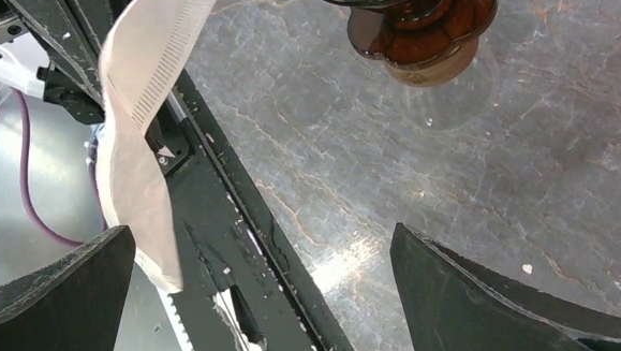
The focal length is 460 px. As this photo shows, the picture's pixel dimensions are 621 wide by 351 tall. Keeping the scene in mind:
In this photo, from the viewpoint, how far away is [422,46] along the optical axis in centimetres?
29.2

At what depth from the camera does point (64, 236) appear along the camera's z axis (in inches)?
22.56

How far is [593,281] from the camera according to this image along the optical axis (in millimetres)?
343

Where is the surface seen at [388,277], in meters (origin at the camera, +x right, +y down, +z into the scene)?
(0.065, 0.087, 0.400)

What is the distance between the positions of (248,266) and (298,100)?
17.9 centimetres

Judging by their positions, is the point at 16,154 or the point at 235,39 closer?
the point at 235,39

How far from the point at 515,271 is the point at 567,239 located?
0.04m

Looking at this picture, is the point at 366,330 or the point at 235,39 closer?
the point at 366,330

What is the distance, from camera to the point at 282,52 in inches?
20.12

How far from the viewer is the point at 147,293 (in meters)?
0.49

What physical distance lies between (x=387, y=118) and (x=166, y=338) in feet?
1.04

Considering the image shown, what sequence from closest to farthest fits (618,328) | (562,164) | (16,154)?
(618,328)
(562,164)
(16,154)

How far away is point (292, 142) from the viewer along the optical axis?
0.47 meters

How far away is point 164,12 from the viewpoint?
123 millimetres

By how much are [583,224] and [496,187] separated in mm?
65

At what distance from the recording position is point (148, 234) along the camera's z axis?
0.15m

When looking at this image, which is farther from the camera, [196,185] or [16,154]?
[16,154]

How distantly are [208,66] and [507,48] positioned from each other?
1.064ft

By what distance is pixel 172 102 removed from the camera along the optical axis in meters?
0.56

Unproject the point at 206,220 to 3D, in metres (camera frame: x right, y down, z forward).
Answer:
(-0.113, 0.049, 0.490)

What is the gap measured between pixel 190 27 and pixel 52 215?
22.41 inches

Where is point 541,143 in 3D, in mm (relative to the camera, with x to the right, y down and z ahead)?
(181, -25, 382)

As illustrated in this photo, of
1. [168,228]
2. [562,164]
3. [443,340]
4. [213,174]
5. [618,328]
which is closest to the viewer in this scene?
[618,328]
